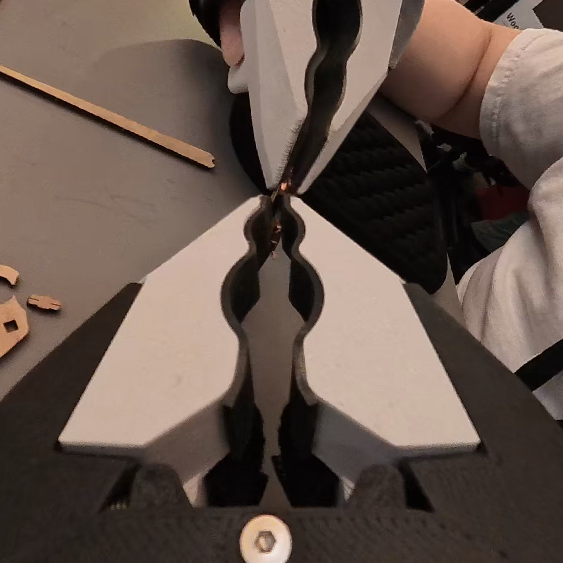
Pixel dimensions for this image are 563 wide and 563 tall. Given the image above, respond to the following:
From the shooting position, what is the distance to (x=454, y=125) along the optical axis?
16.12 inches

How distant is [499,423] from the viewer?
2.74 inches

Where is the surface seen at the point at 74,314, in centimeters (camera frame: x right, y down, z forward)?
(-7.0, 1.0, 14.8)

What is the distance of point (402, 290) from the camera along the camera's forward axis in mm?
94

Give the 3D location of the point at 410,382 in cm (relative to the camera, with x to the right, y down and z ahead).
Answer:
(2.2, 1.6, 7.6)

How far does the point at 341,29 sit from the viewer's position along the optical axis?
16.1cm

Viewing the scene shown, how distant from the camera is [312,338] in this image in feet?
0.274

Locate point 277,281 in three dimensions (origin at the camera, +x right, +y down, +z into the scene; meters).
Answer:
(-0.002, -0.002, 0.216)

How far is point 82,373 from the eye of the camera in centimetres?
7.7

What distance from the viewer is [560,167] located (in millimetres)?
333

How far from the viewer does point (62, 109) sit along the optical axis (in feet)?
0.559

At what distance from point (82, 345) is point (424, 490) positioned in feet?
0.203

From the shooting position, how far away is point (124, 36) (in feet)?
0.672
